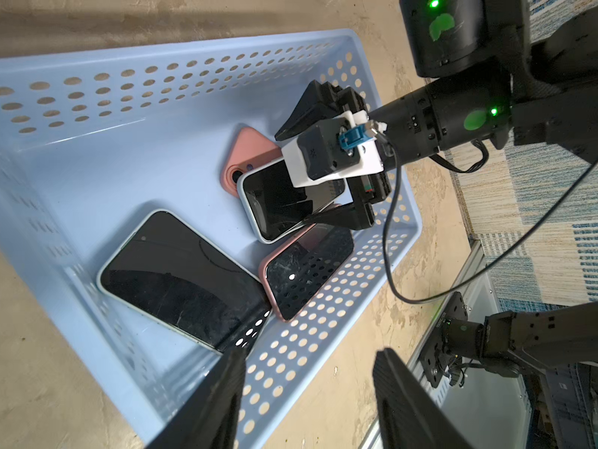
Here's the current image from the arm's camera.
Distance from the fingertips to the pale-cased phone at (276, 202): 186 millimetres.
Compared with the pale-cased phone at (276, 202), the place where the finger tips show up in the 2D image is lower.
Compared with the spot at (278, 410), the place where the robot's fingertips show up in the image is higher.
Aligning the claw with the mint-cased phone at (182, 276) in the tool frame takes 111 millimetres to the left and 50 millimetres down.
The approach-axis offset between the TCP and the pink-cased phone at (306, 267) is 167 millimetres.
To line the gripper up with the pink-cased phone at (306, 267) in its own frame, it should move 8 millimetres to the left and 86 millimetres down.
